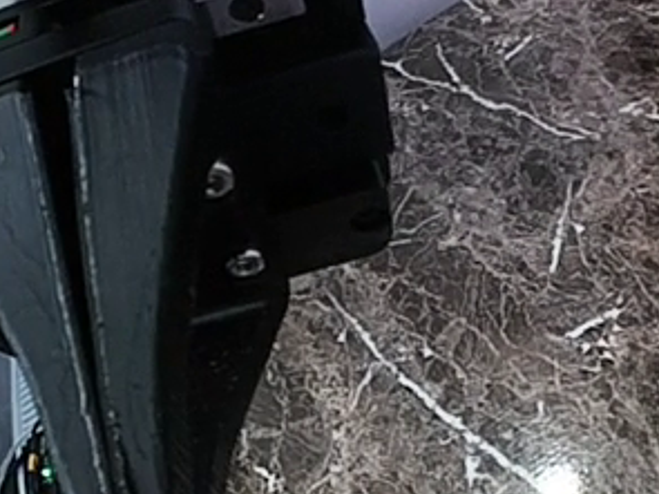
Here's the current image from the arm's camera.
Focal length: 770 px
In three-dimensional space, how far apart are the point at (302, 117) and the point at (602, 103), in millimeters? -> Approximately 512 millimeters.
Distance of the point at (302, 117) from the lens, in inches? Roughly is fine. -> Approximately 6 inches.
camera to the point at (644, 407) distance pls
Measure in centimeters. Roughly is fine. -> Approximately 42 centimeters.
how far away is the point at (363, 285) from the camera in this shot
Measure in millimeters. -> Approximately 581 millimeters.
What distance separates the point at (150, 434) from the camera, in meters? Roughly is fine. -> Approximately 0.09 meters.
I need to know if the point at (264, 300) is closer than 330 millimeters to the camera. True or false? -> True.
